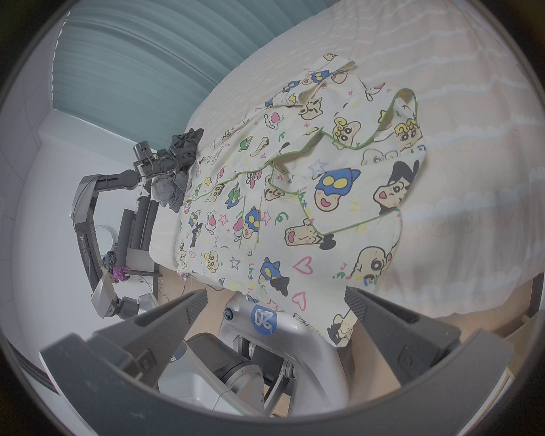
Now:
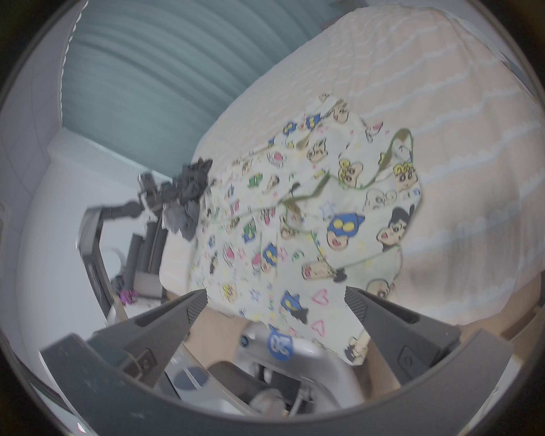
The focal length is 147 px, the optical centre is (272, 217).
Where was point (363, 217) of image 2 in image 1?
[358, 171]
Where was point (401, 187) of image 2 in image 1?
[403, 146]
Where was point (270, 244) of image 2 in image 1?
[253, 208]
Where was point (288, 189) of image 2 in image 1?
[277, 150]
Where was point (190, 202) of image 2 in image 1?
[178, 173]
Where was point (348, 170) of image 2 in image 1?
[344, 129]
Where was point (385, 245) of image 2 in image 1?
[383, 207]
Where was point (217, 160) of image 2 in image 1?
[208, 129]
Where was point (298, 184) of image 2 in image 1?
[288, 143]
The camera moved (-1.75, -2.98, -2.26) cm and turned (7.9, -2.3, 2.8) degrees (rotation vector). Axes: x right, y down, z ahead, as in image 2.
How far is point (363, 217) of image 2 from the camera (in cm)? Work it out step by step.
Match in image 1: (358, 171)
Lens distortion: too large to triangulate
Estimated depth: about 15.2 cm
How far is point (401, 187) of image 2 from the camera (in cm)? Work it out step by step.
Match in image 1: (403, 146)
Lens distortion: too large to triangulate
Estimated depth: about 14.4 cm
